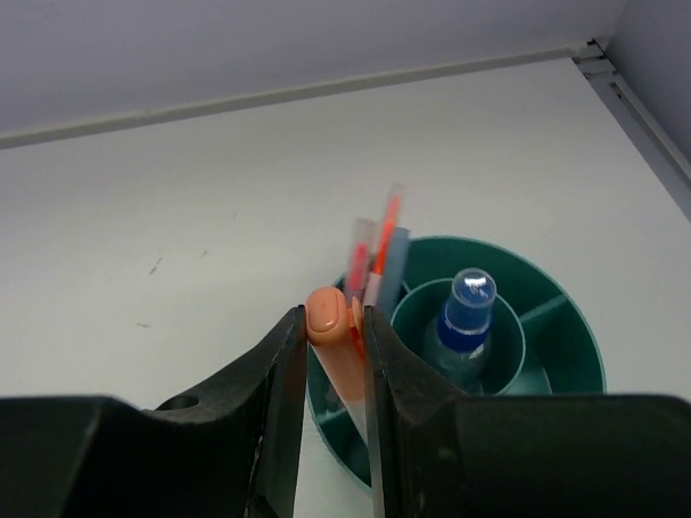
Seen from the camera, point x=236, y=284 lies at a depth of 37 cm.
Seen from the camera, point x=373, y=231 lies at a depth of 38 cm.
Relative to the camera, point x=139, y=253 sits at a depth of 39 cm.
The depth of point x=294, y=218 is 40 cm.
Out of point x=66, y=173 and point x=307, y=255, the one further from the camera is point x=66, y=173.
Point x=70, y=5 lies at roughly 42 cm from the camera.
